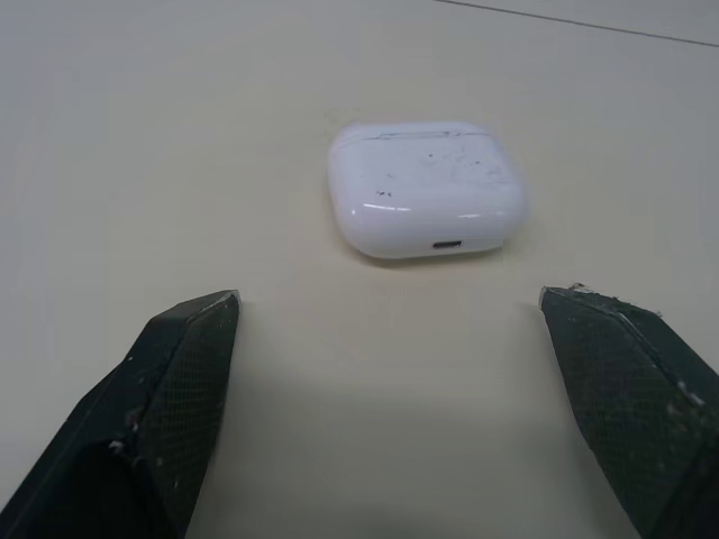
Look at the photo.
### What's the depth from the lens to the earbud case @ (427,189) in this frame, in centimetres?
~10.9cm.

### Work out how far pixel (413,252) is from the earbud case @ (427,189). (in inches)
~0.6in.

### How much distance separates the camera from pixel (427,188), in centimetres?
~10.9cm.

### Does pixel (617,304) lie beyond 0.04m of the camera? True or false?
True.

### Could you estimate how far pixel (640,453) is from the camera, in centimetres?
~6.5cm.

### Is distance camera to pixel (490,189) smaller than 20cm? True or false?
True.

